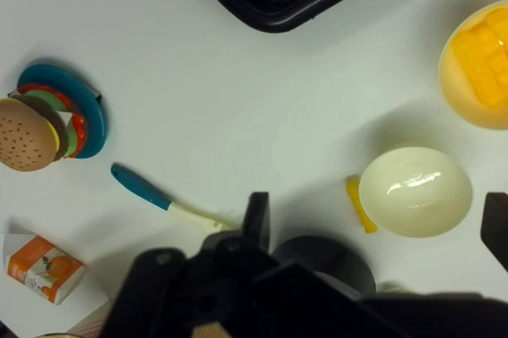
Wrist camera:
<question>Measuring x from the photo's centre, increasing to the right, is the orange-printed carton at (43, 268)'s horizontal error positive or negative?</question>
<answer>Negative</answer>
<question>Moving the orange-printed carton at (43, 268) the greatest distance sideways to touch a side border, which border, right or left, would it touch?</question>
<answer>Right</answer>
